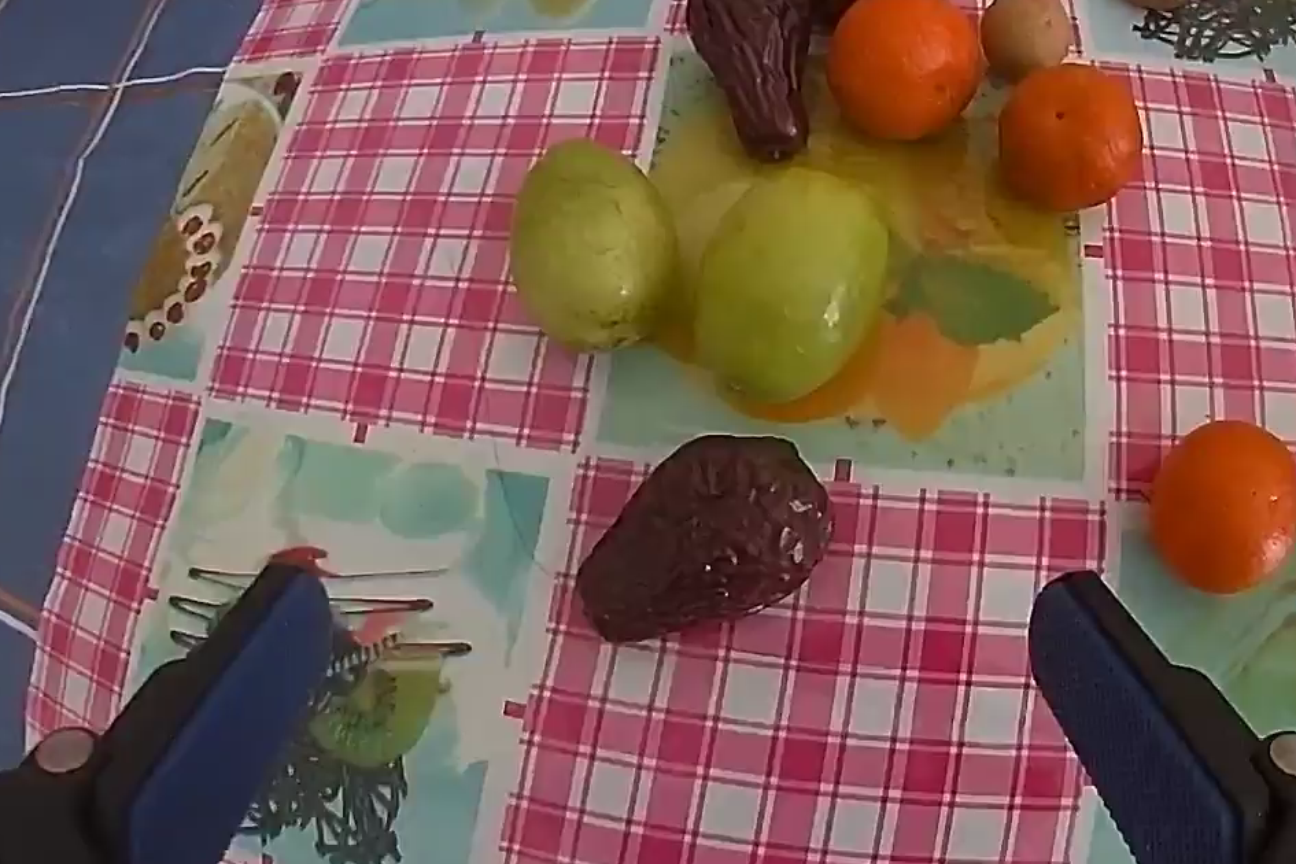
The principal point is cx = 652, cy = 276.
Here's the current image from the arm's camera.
Tell me the x, y and z of the dark avocado as seen from the camera, in cm, with x right, y down, z forward.
(0.7, 4.3, 15.4)
